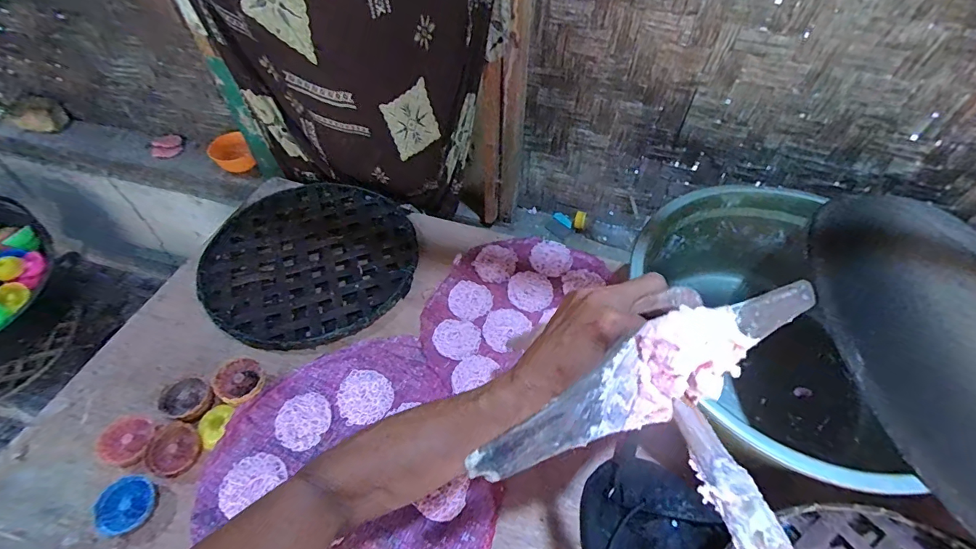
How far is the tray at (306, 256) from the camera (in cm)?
78.6
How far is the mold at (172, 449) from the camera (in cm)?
55.7
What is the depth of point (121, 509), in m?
0.51
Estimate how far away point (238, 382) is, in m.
0.59
